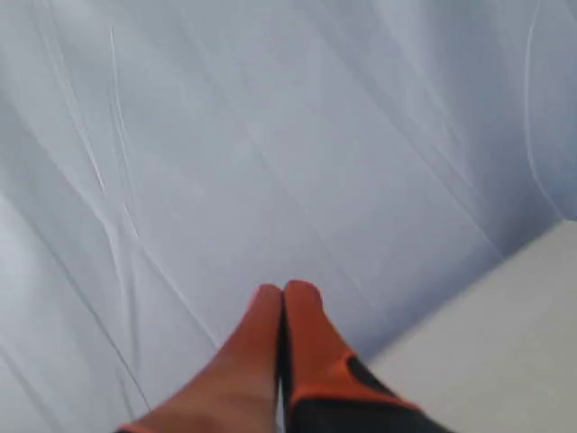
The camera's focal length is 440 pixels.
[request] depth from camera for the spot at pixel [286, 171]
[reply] Roughly 71.5 cm.
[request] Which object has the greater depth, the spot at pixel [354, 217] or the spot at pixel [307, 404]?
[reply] The spot at pixel [354, 217] is further away.
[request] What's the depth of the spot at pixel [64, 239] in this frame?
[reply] I'd estimate 70.7 cm.
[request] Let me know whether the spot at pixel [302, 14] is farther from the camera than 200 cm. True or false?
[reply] False
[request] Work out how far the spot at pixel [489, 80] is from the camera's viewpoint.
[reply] Looks like 71.1 cm.
